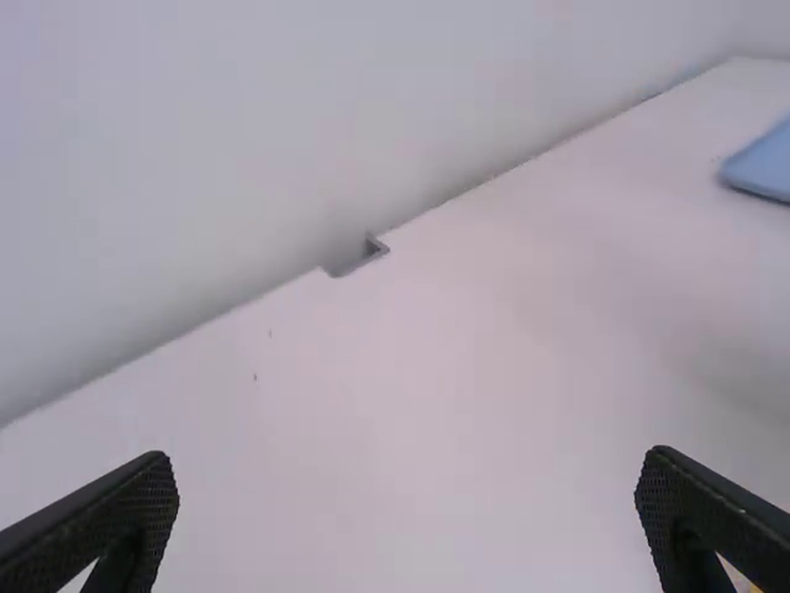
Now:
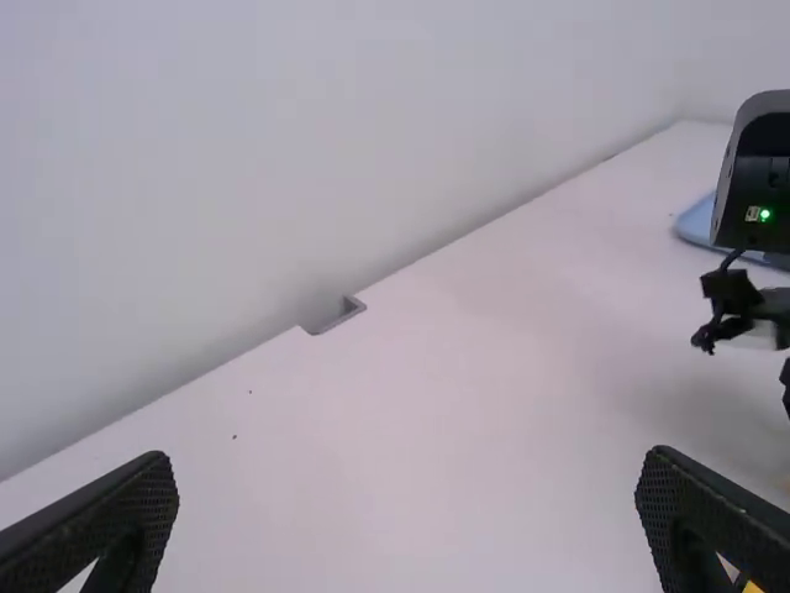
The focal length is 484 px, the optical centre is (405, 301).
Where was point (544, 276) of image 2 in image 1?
[579, 221]
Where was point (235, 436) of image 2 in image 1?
[254, 378]
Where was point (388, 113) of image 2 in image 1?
[417, 38]
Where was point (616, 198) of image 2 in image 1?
[658, 140]
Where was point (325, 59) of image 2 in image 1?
out of view
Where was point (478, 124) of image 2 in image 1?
[513, 54]
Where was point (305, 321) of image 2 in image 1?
[326, 264]
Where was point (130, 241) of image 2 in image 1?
[143, 173]
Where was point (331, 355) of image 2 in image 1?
[353, 298]
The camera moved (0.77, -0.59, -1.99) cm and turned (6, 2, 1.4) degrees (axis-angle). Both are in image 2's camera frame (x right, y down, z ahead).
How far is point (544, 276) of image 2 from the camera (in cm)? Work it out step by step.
Match in image 1: (579, 221)
Lens distortion: small
Corrected for the turn = (579, 221) rotated by (-6, -2, -1.4) degrees = (557, 269)
Parallax in x = 557 - 544 = 13 px
Pixels from centre = 557 - 405 = 152 px
Depth = (focal length * move right - pixels from centre * move ahead) / parallax = (484 * 0.77 - 152 * (-1.99)) / 13 = (372.68 - (-302.48)) / 13 = 675.16 / 13 = 51.9 cm
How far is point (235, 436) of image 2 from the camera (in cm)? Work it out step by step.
Match in image 1: (254, 378)
Lens distortion: small
Corrected for the turn = (254, 378) rotated by (-6, -2, -1.4) degrees = (234, 436)
Parallax in x = 234 - 235 = -1 px, too small to triangulate
Estimated depth: about 37.5 cm
